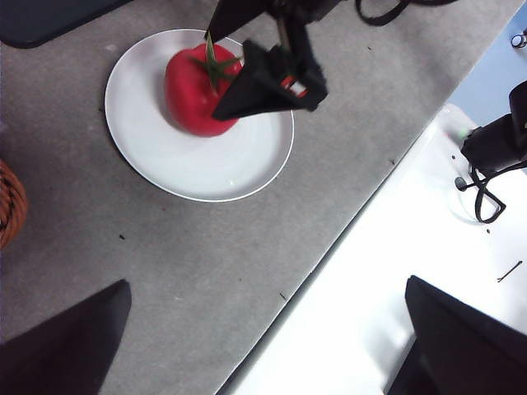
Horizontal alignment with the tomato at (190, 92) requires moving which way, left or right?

Left

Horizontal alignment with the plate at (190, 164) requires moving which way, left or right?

Left

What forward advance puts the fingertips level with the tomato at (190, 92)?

22.7 centimetres

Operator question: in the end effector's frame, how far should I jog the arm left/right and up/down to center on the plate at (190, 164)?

7.8 centimetres left / 2.6 centimetres down

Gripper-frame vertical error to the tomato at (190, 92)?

4.3 centimetres up

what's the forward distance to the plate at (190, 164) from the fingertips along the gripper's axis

24.8 centimetres

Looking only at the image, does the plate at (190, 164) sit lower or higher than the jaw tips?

Higher

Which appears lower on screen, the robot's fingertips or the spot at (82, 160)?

The robot's fingertips

